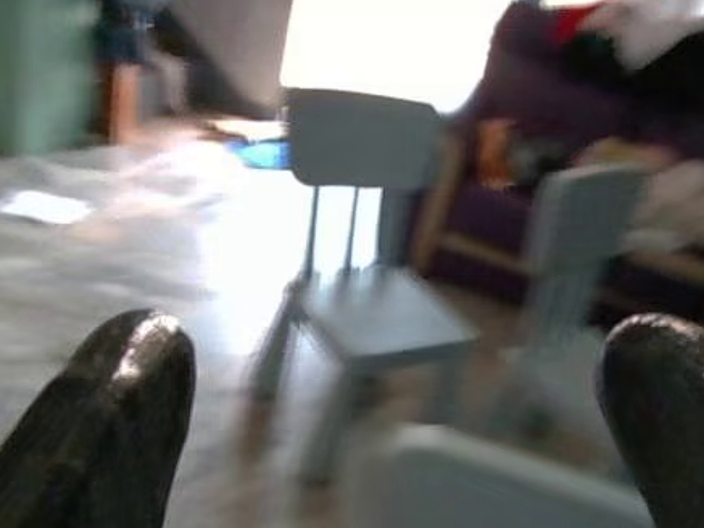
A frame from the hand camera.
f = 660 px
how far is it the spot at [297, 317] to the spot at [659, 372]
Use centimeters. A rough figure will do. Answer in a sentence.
Between the spot at [297, 317] and the spot at [659, 372], the distance is 123 cm.
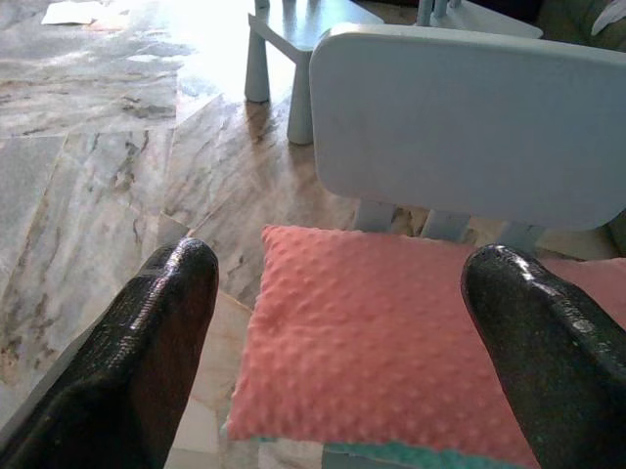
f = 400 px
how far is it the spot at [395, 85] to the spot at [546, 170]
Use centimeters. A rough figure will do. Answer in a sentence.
Between the spot at [395, 85] and the spot at [546, 170], the distance is 18 cm.
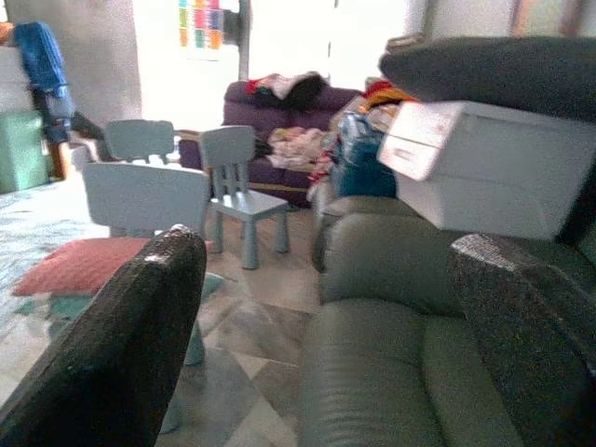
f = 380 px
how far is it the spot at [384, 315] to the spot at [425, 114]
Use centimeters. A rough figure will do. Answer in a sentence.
Between the spot at [384, 315] and the spot at [425, 114], the distance is 54 cm.
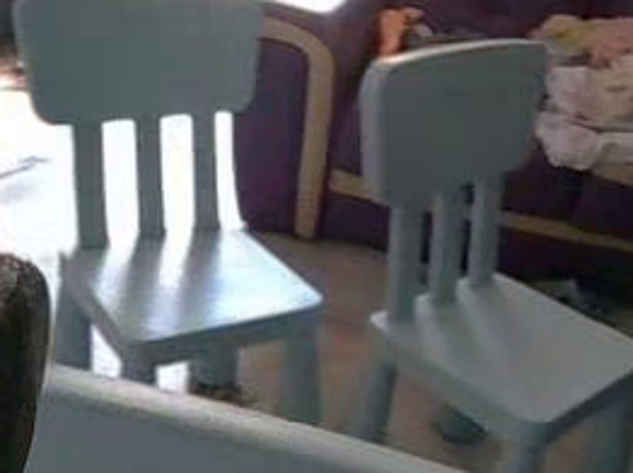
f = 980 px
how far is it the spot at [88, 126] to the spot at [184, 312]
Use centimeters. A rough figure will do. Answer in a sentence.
Between the spot at [88, 126] and the spot at [184, 312], the distance is 30 cm.
